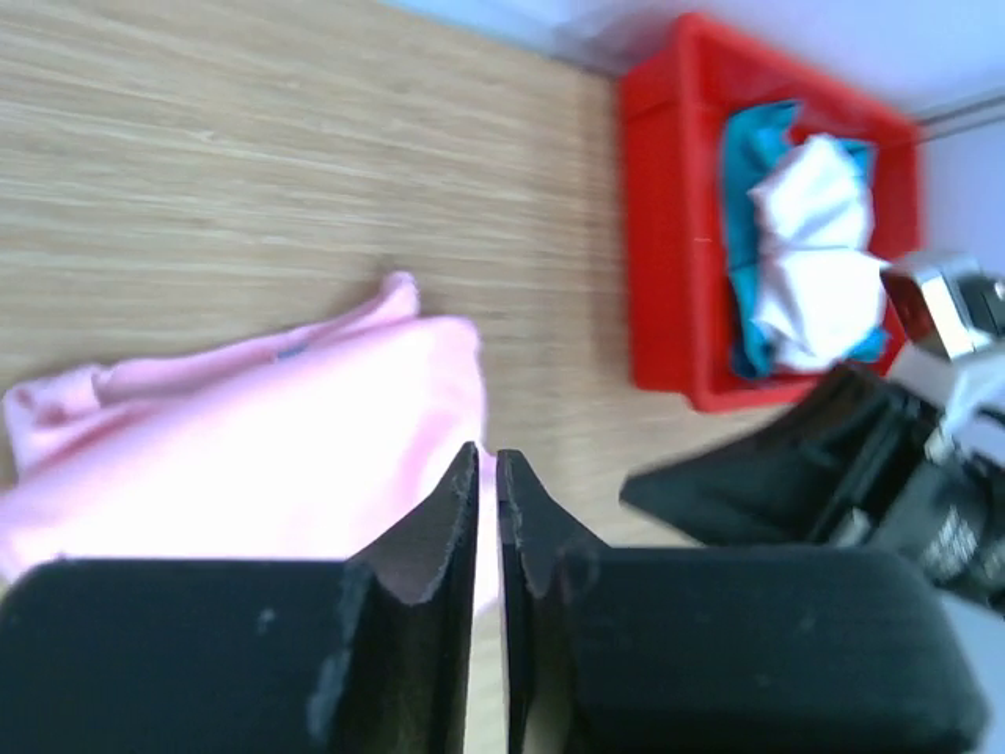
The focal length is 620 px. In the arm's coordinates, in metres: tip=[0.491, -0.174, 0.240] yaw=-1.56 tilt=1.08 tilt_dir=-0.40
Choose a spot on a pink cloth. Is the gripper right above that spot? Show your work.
Pink cloth: at (280, 446)
Going straight down, the gripper lands at: (264, 439)
Gap right in the image ~ 0.008 m
Gap up in the image ~ -0.003 m
Image right, in the arm's axes = (cos(yaw), sin(yaw)) = (cos(-1.56), sin(-1.56)) = (0.011, -1.000)
Image up, in the arm's axes = (-sin(yaw), cos(yaw)) = (1.000, 0.011)
Move = gap right * image right + gap up * image up = 0.008 * (0.011, -1.000) + (-0.003) * (1.000, 0.011) = (-0.003, -0.008) m
New position = tip + move = (0.491, -0.174) + (-0.003, -0.008) = (0.488, -0.182) m
Length of the move = sqrt((-0.003)**2 + (-0.008)**2) = 0.009 m
Lined up (within 0.02 m)? 0.009 < 0.02, so yes
